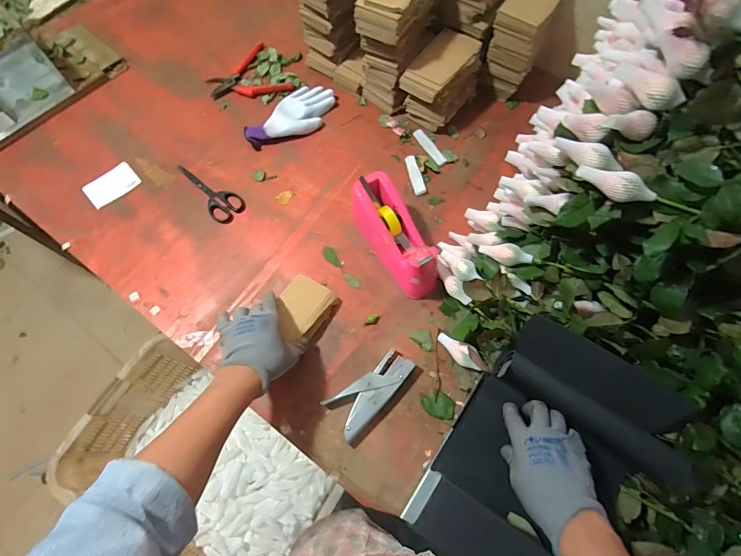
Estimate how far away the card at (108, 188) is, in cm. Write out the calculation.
Endpoints: (89, 200), (134, 171)
True span ~ 10.6 cm
Apparent span = sqrt((134 - 89)**2 + (200 - 171)**2) = 54 px
Focal length ~ 390 px
Depth = focal length * true span / apparent span = 390 * 10.6 / 54 = 76.6 cm
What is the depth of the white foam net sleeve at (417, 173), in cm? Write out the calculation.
Endpoints: (408, 155), (421, 195)
True span ~ 8.3 cm
Apparent span = sqrt((421 - 408)**2 + (195 - 155)**2) = 42 px
Depth = focal length * true span / apparent span = 390 * 8.3 / 42 = 77.1 cm
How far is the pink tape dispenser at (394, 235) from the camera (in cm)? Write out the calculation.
Endpoints: (357, 180), (432, 292)
True span ~ 23.0 cm
Apparent span = sqrt((432 - 357)**2 + (292 - 180)**2) = 135 px
Depth = focal length * true span / apparent span = 390 * 23.0 / 135 = 66.4 cm
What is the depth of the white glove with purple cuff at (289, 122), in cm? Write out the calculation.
Endpoints: (250, 143), (334, 93)
True span ~ 20.4 cm
Apparent span = sqrt((334 - 250)**2 + (143 - 93)**2) = 98 px
Depth = focal length * true span / apparent span = 390 * 20.4 / 98 = 81.2 cm
